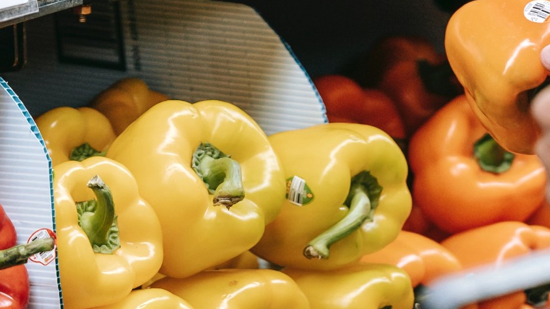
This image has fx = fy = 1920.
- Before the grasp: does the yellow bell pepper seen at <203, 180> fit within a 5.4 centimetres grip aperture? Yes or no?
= No
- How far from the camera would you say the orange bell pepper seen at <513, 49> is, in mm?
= 1028
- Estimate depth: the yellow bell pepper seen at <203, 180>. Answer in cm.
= 114.1
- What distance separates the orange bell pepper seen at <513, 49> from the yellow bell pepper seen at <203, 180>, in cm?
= 22.2
